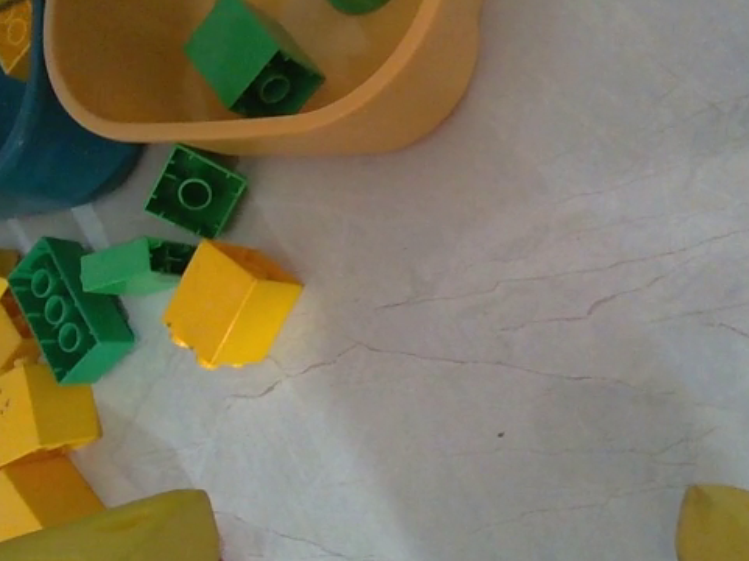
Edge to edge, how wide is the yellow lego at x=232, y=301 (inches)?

It's about 1.7 inches across.

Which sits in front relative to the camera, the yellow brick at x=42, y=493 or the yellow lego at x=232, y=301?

That would be the yellow lego.

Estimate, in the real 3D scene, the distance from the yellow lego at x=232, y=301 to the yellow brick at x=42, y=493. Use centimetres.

Best guess: 13.8 centimetres.

